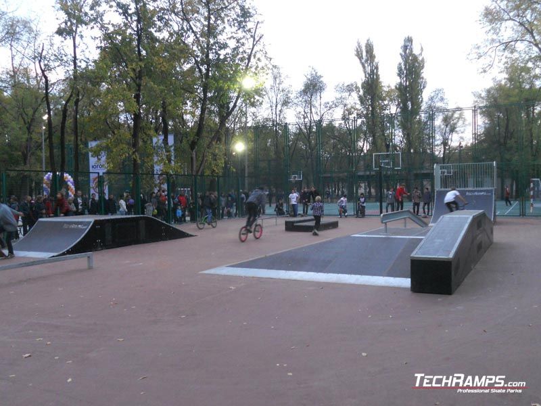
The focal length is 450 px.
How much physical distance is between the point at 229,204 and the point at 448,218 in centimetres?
1863

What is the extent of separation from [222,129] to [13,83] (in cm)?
1453

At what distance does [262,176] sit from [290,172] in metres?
2.04

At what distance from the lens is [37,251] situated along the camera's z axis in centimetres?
1266

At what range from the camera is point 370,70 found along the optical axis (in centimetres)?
4469

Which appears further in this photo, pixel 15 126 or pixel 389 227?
pixel 15 126

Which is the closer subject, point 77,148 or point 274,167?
point 77,148

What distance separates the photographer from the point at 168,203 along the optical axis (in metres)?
22.5

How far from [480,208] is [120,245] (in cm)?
1501

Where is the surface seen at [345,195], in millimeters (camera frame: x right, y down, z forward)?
(4876, -459, 29328)

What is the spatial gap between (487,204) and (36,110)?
30254mm

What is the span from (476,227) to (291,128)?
3778cm

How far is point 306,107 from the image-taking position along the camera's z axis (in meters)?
49.2

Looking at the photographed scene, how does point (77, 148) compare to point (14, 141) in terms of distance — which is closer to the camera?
point (77, 148)

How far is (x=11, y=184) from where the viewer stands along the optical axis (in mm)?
16094

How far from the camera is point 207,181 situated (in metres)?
26.9

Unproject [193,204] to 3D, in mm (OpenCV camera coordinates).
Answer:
(-4180, 55, 24484)

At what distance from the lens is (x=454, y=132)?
166ft

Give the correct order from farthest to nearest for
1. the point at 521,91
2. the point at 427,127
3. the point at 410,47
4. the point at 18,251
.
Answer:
the point at 410,47 > the point at 521,91 > the point at 427,127 > the point at 18,251

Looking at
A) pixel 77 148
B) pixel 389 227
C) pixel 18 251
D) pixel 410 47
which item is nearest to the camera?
pixel 18 251

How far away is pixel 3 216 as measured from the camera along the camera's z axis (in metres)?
11.5

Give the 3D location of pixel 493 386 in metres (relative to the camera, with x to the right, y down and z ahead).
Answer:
(1.92, 1.58, 3.91)

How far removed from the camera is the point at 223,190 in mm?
27578
